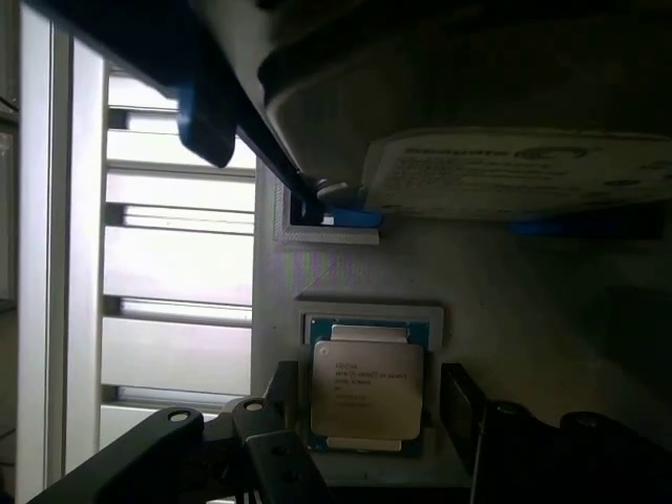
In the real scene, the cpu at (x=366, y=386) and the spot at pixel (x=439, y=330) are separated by 35 millimetres, point to point.
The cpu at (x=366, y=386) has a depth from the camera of 155 millimetres.
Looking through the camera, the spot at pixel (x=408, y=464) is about 170 millimetres away.
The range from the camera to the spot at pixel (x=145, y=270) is 177 millimetres.
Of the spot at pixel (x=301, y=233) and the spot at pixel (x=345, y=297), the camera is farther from the spot at pixel (x=345, y=297).
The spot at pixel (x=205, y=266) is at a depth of 176 millimetres.
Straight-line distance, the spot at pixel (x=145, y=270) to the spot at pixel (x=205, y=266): 26 millimetres.
